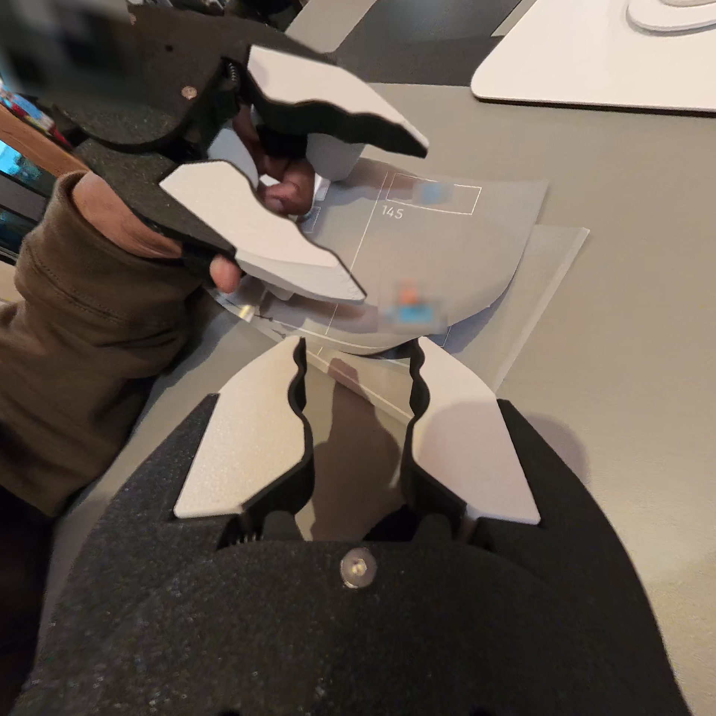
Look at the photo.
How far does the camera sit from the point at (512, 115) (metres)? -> 0.20 m.
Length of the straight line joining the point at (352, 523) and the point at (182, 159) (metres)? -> 0.19 m.
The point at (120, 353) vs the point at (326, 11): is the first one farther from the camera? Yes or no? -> No.
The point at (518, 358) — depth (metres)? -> 0.14 m.
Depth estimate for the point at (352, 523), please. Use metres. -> 0.15 m.
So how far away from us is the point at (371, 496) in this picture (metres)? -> 0.15 m.
